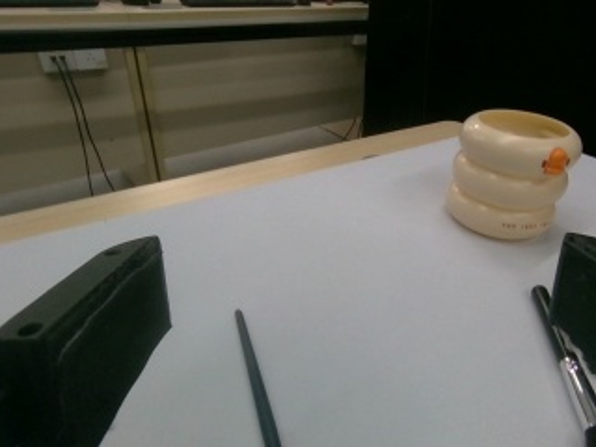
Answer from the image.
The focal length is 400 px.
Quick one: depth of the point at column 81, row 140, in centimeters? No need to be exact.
About 134 centimeters
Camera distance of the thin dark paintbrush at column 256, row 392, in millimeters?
About 228 millimeters
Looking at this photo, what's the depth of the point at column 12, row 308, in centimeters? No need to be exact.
About 29 centimeters
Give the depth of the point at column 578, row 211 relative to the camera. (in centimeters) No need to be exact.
About 41 centimeters
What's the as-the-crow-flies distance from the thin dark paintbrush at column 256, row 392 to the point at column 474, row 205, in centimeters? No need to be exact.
About 25 centimeters
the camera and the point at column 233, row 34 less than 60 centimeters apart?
No
